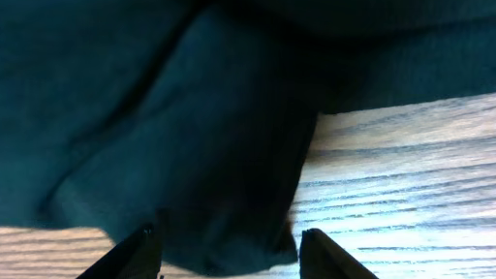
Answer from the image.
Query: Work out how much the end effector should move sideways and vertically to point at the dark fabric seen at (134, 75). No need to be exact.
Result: 35 mm to the left, 41 mm up
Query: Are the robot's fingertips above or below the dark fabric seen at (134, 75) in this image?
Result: below
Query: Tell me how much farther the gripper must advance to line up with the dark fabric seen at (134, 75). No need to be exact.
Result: 38 mm
